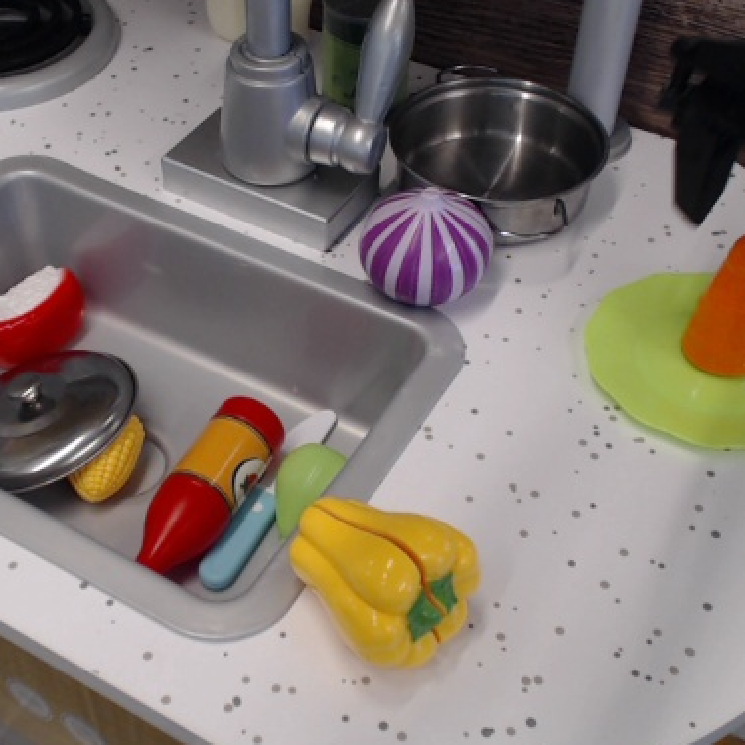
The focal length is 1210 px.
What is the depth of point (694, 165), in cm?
43.9
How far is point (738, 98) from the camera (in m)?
0.433
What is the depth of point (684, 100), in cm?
43.3
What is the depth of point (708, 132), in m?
0.425
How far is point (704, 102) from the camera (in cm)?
42.6
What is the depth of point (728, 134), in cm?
43.2
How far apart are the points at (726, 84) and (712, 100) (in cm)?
1.2
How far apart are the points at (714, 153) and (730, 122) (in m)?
0.012
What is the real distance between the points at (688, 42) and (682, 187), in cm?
5.4
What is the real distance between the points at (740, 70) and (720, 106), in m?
0.015
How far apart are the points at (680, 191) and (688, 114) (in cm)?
3.6
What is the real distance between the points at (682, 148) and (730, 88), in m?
0.029
